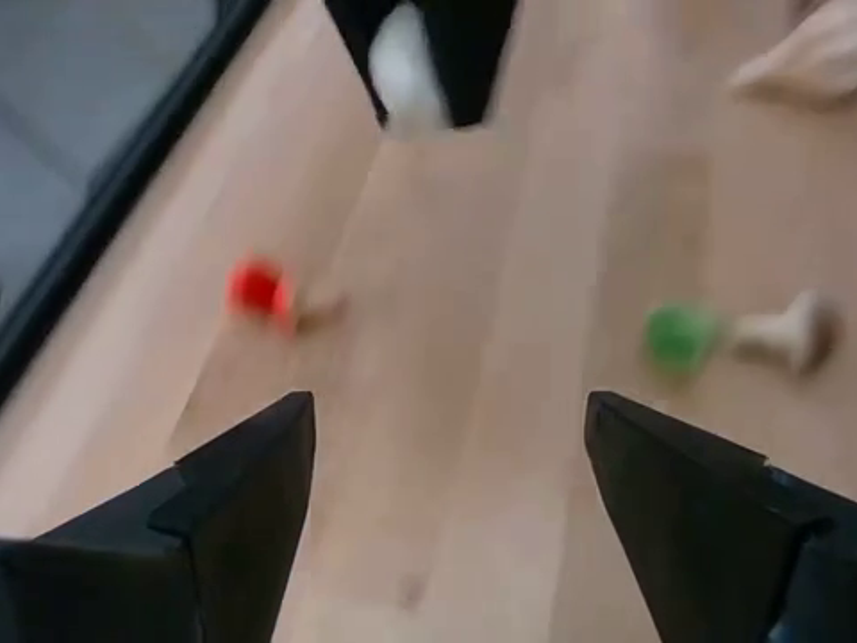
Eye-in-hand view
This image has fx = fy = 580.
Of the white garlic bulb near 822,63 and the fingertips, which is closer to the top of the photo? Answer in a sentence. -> The white garlic bulb near 822,63 is closer to the top edge than the fingertips.
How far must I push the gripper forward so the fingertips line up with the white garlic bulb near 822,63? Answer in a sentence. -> The white garlic bulb near 822,63 lies ahead of the gripper tips, along the gripper axis, by 21.6 cm.
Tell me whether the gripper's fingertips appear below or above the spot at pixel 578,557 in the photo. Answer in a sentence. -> The gripper's fingertips appear above the spot at pixel 578,557 in the photo.
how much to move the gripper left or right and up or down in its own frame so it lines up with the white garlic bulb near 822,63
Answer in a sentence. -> Move the gripper 19.8 cm to the right and 8.2 cm up.
